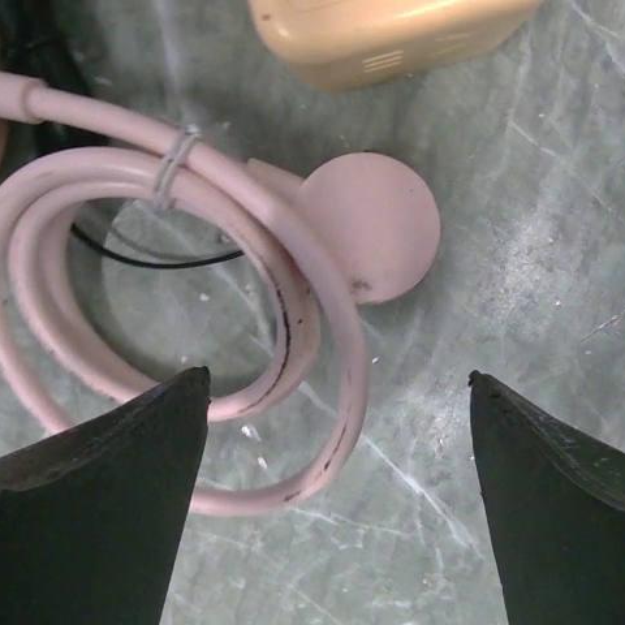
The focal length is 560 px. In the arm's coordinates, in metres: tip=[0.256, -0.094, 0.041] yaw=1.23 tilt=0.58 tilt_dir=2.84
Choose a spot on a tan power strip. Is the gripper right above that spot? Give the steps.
Tan power strip: pixel (352, 44)
Spot straight below the gripper: (337, 381)
Offset right in the image ≈ 0.005 m
Offset up in the image ≈ 0.078 m
Image right, in the arm's axes = (cos(yaw), sin(yaw)) = (cos(1.23), sin(1.23)) = (0.334, 0.942)
Image up, in the arm's axes = (-sin(yaw), cos(yaw)) = (-0.942, 0.334)
Move = offset right * image right + offset up * image up = 0.005 * (0.334, 0.942) + 0.078 * (-0.942, 0.334) = (-0.072, 0.031) m
Goal = tip + move = (0.256, -0.094) + (-0.072, 0.031) = (0.184, -0.063) m
Distance to move = sqrt((-0.072)^2 + 0.031^2) = 0.078 m
Lined up (within 0.02 m)? 0.078 >= 0.02, so no
